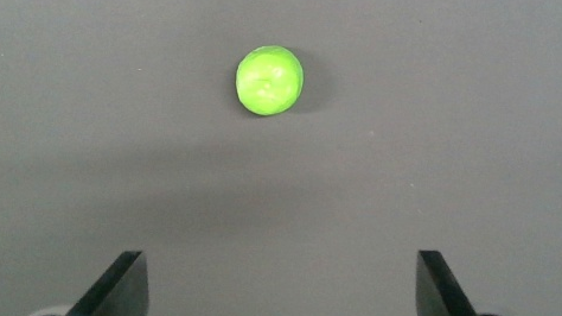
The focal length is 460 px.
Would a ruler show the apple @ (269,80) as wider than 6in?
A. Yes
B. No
B
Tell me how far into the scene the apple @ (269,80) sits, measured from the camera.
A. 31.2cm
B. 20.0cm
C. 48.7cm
C
